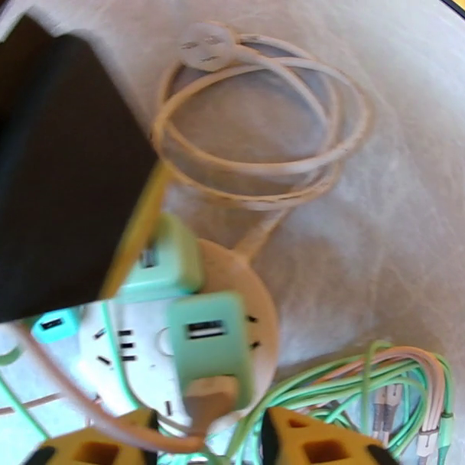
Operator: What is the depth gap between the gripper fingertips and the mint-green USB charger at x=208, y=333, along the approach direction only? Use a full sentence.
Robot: The gripper's remaining advance to be level with the mint-green USB charger at x=208, y=333 is 0.018 metres.
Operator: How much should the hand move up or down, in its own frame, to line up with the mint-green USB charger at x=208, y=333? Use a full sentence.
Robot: Relative to where the jaws point in the wrist view, the mint-green USB charger at x=208, y=333 is 0.017 metres up.
